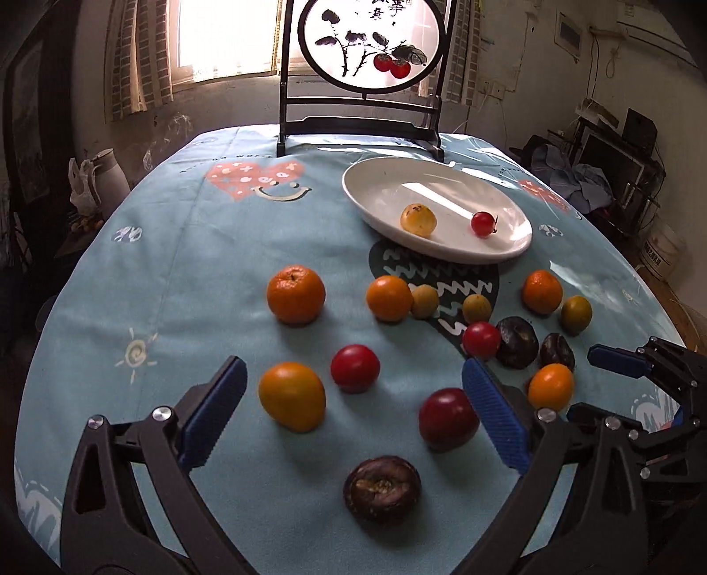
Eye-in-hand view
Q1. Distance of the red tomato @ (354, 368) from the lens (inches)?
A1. 6.2 in

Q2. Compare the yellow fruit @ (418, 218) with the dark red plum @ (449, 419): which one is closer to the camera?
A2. the dark red plum

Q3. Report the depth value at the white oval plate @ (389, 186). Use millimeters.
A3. 382 mm

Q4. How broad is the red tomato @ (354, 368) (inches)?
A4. 1.2 in

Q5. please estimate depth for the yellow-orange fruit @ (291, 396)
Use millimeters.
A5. 132 mm

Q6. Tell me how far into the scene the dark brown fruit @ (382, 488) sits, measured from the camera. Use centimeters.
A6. 10.8 cm

